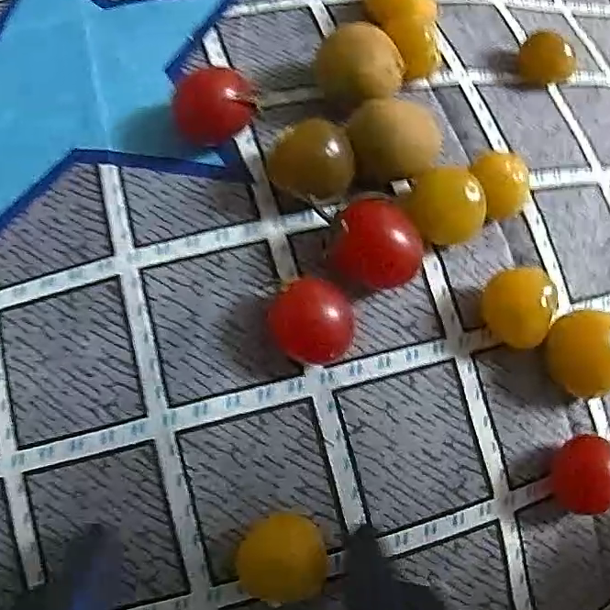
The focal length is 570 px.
The range from the camera to the small yellow tomato at pixel <516, 308> is 0.125 meters.
The real width of the red cherry tomato at pixel <313, 321> is roughly 0.020 meters.
The red cherry tomato at pixel <313, 321> lies at a distance from the small yellow tomato at pixel <516, 308> of about 0.052 meters.
